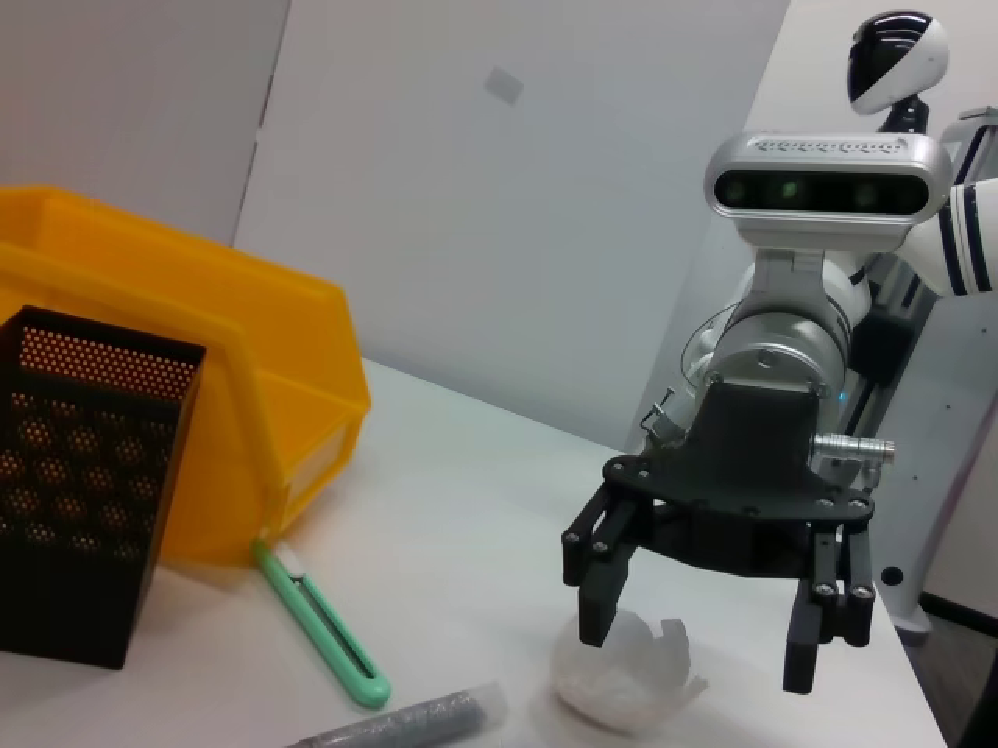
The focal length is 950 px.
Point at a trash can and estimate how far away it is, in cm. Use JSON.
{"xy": [236, 376], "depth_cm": 40.4}
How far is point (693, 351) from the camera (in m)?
2.121
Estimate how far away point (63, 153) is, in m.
0.600
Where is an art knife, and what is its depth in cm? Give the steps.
Location: (320, 625)
Edges: (306, 634), (336, 612)
Size in pixels = √((336 - 306)² + (634 - 612)²) = 37 px
True size ≈ 1.6 cm
Distance = focal length × true size / size in pixels = 950 × 1.6 / 37 = 41.1 cm
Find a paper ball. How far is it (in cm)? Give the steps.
Location: (624, 675)
Edges: (559, 694), (688, 643)
Size in pixels = √((688 - 559)² + (694 - 643)²) = 139 px
True size ≈ 6.2 cm
Distance = focal length × true size / size in pixels = 950 × 6.2 / 139 = 42.4 cm
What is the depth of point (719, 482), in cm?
38.0
